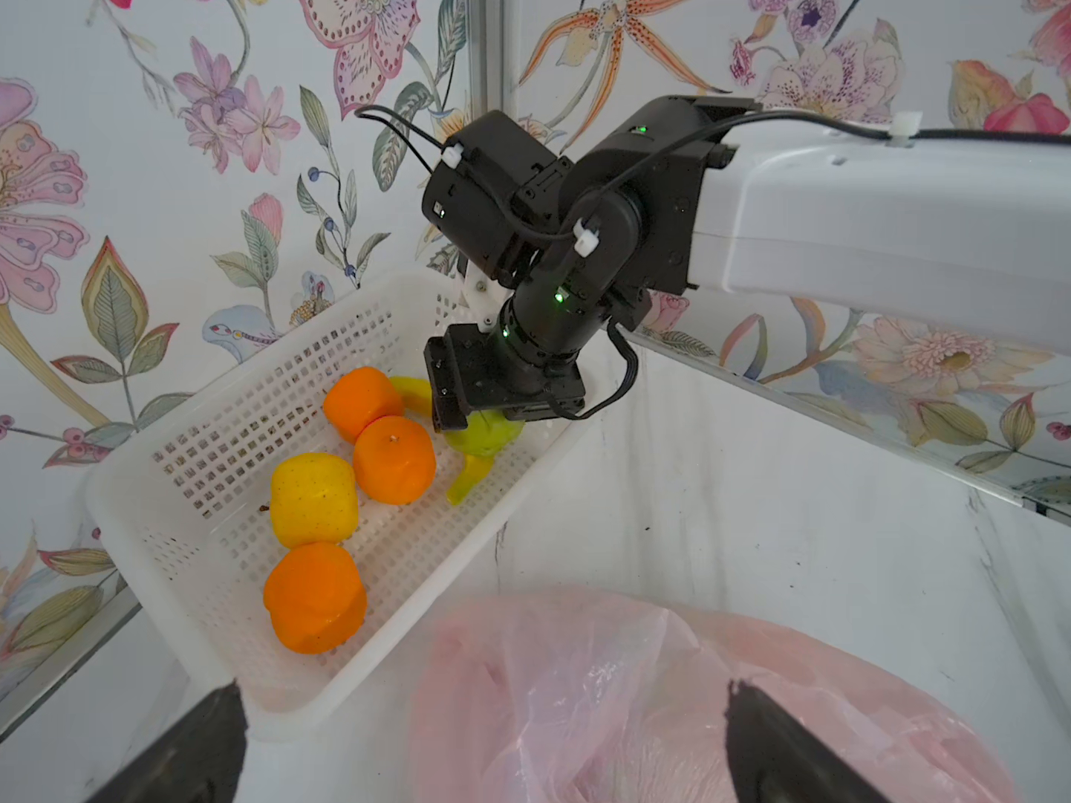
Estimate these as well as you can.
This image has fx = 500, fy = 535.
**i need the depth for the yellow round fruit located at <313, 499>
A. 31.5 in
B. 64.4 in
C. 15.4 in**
C. 15.4 in

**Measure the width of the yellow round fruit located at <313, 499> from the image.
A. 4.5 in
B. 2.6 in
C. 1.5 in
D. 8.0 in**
B. 2.6 in

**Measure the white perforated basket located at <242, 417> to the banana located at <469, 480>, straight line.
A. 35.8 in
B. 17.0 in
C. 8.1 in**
C. 8.1 in

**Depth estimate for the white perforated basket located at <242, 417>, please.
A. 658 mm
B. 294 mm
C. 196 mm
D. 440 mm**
D. 440 mm

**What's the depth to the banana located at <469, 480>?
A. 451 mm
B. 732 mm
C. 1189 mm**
A. 451 mm

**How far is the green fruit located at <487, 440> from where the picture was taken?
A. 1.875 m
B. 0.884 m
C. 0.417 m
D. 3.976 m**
C. 0.417 m

